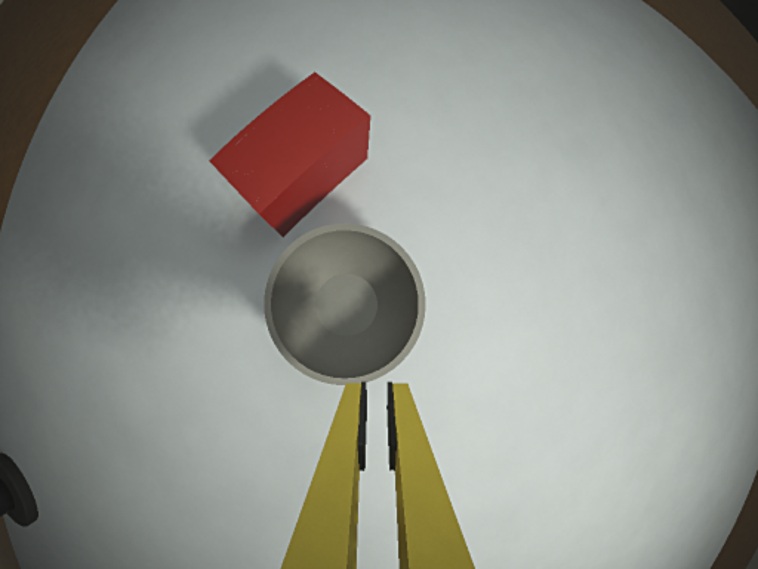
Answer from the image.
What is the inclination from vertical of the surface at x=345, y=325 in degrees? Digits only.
90
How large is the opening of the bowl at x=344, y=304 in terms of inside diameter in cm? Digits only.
7.7
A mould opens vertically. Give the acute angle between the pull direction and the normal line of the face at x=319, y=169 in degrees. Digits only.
89
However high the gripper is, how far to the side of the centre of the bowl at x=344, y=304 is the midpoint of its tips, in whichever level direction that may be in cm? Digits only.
4.3
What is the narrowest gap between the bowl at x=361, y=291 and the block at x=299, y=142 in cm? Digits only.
1.8
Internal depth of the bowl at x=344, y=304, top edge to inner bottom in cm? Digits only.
3.4
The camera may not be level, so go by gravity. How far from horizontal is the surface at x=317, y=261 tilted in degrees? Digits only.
53
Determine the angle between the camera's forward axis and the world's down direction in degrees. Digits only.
5
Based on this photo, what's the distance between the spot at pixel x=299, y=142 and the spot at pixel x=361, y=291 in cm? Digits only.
9.5
